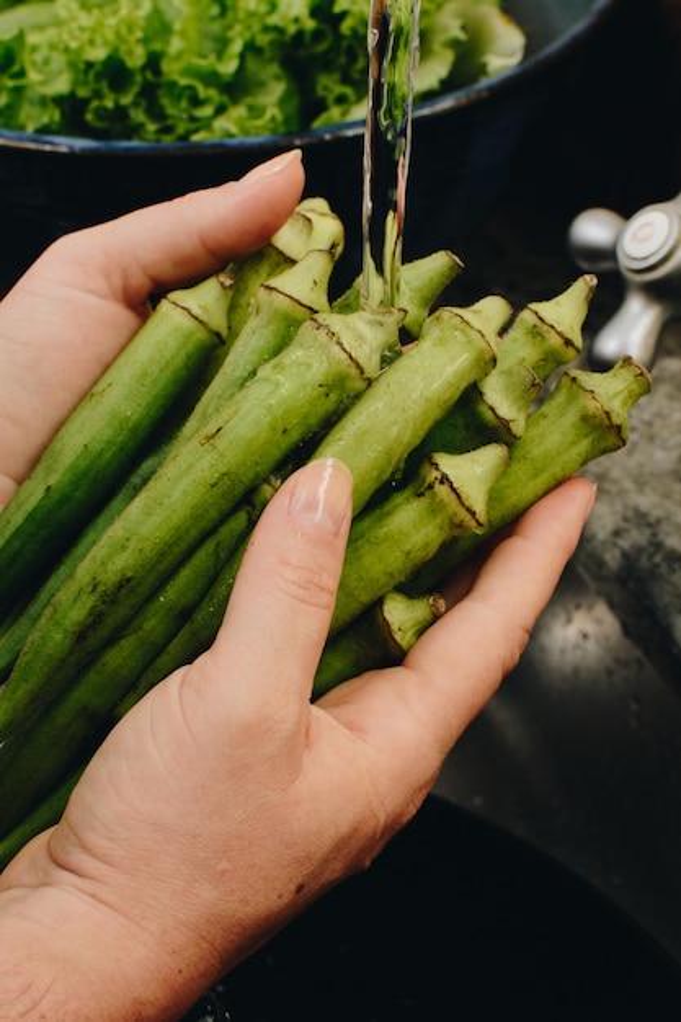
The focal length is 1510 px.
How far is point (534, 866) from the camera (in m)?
0.405
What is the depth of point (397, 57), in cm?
36.7
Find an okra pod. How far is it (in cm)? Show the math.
Location: (552, 453)
Endpoints: (412, 593), (637, 364)
Apparent span = sqrt((637 - 412)^2 + (593 - 364)^2) = 321 px
Real span: about 7.6 cm
Depth = focal length * real span / apparent span = 1510 * 7.6 / 321 = 35.8 cm
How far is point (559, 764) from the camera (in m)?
0.455
